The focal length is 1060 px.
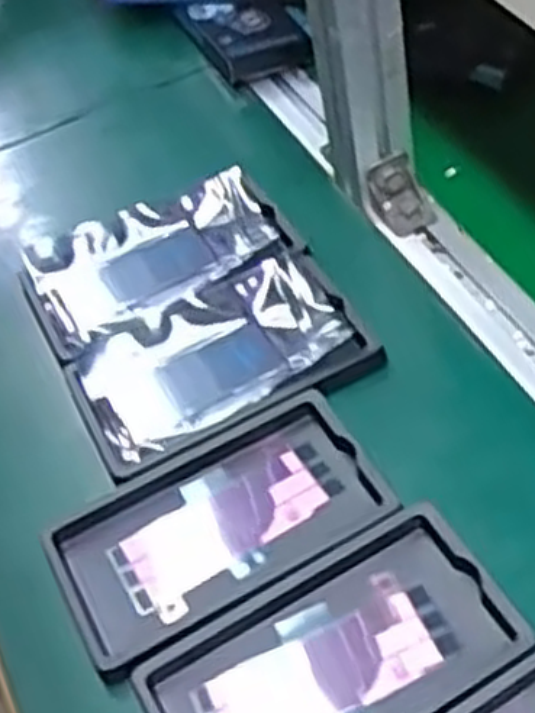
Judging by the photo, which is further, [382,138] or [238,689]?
[382,138]

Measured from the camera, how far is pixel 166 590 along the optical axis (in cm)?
51.5

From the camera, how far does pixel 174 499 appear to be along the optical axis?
0.547 meters

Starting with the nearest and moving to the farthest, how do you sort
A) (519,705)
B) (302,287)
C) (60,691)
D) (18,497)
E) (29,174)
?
(519,705) < (60,691) < (18,497) < (302,287) < (29,174)

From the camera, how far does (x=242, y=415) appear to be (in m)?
0.569

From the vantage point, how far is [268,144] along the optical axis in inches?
30.18

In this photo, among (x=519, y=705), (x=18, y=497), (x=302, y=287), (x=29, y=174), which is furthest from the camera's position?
(x=29, y=174)

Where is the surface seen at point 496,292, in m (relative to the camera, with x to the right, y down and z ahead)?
(0.134, -0.038, 0.613)

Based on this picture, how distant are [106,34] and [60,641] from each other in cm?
49.7

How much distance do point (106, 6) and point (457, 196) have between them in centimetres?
32.8

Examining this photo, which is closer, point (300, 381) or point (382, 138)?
point (300, 381)

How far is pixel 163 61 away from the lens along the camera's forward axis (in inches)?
31.71

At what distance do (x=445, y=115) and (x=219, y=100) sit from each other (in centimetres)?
16.7

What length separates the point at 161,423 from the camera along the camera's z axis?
0.583m

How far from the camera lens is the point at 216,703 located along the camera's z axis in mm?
473

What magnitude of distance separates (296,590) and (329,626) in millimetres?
23

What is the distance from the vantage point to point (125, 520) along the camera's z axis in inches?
21.47

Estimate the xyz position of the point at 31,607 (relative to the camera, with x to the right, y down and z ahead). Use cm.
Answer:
(-11.3, 12.2, 52.5)

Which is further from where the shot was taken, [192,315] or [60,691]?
[192,315]

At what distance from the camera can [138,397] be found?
0.598 m

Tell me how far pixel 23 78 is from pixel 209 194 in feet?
0.765

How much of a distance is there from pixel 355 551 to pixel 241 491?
0.074 meters

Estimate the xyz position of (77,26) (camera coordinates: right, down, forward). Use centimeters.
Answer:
(-14.4, -25.1, 83.8)
